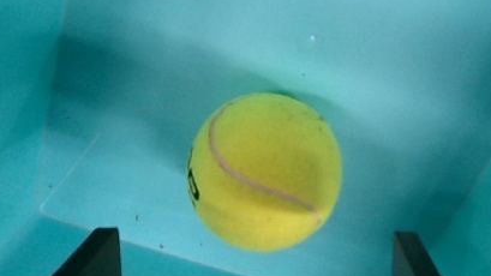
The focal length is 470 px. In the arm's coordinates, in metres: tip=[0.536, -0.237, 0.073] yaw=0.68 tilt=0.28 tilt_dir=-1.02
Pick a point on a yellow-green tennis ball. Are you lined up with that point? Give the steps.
Yellow-green tennis ball: at (265, 157)
Going straight down, the gripper lands at: (262, 227)
Gap right in the image ≈ 0.001 m
Gap up in the image ≈ 0.024 m
Image right, in the arm's axes = (cos(yaw), sin(yaw)) = (cos(0.68), sin(0.68)) = (0.778, 0.629)
Image up, in the arm's axes = (-sin(yaw), cos(yaw)) = (-0.629, 0.778)
Move = gap right * image right + gap up * image up = 0.001 * (0.778, 0.629) + 0.024 * (-0.629, 0.778) = (-0.014, 0.019) m
Goal = tip + move = (0.536, -0.237) + (-0.014, 0.019) = (0.522, -0.218) m
Distance to move = sqrt((-0.014)^2 + 0.019^2) = 0.024 m
Lined up (within 0.02 m)? 0.024 >= 0.02, so no
